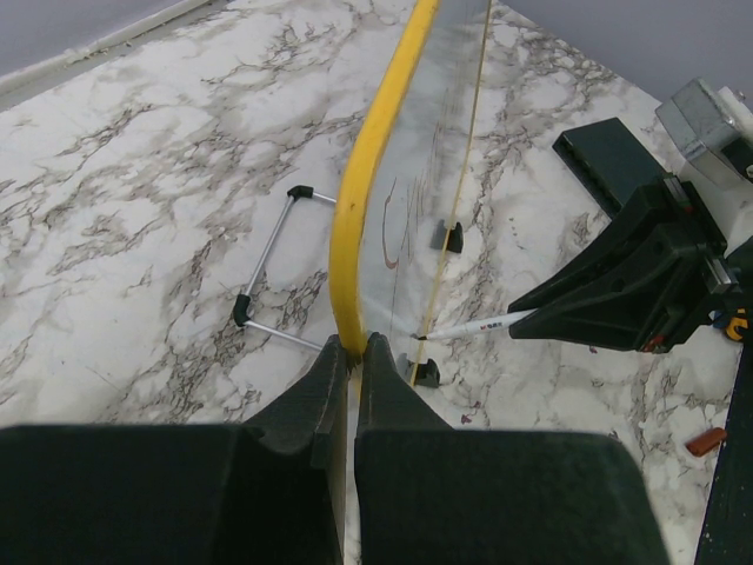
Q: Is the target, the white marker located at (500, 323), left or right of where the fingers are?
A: Should be right.
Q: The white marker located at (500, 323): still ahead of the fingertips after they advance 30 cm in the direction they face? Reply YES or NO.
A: NO
